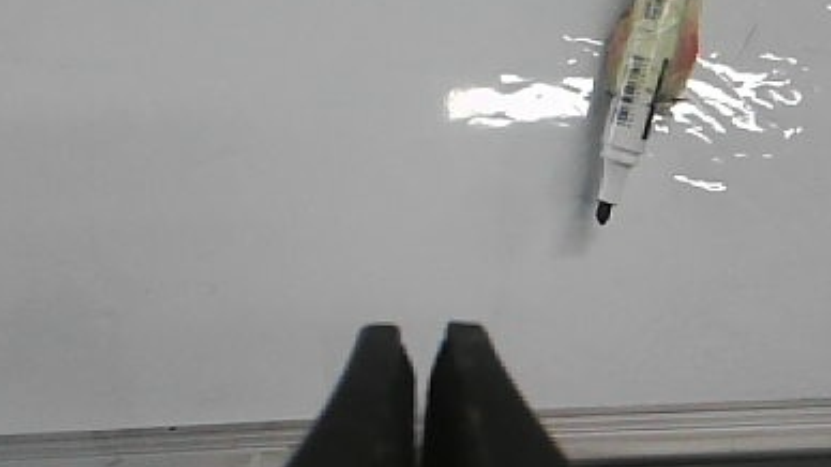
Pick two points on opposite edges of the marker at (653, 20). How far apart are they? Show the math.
Real span ≈ 1.6 cm
Edge pixels: (631, 15), (681, 28)
Span in pixels = √((681 − 631)² + (28 − 15)²) = 52 px
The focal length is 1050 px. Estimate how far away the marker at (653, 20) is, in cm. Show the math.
Distance = focal length × real span / span in pixels = 1050 × 1.6 / 52 = 32.3 cm
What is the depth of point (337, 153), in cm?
36.1
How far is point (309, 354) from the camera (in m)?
0.359
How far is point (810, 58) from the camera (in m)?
0.370
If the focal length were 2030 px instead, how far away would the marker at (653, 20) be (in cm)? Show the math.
Distance = focal length × real span / span in pixels = 2030 × 1.6 / 52 = 62.5 cm
